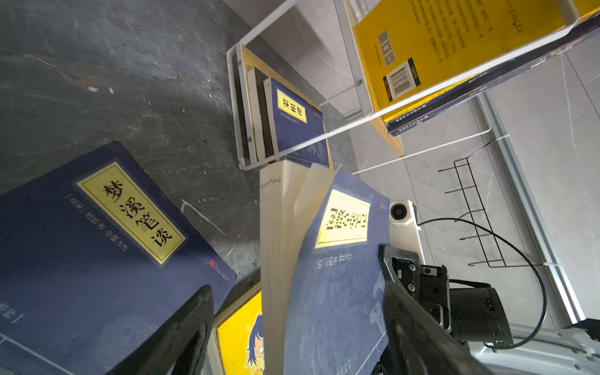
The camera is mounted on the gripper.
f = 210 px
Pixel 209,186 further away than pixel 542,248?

Nope

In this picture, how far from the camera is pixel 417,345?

Approximately 6.6 cm

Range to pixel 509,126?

Approximately 68.8 cm

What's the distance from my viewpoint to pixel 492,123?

Approximately 70.2 cm

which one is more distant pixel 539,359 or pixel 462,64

Pixel 539,359

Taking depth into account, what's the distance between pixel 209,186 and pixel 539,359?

Approximately 50.3 cm

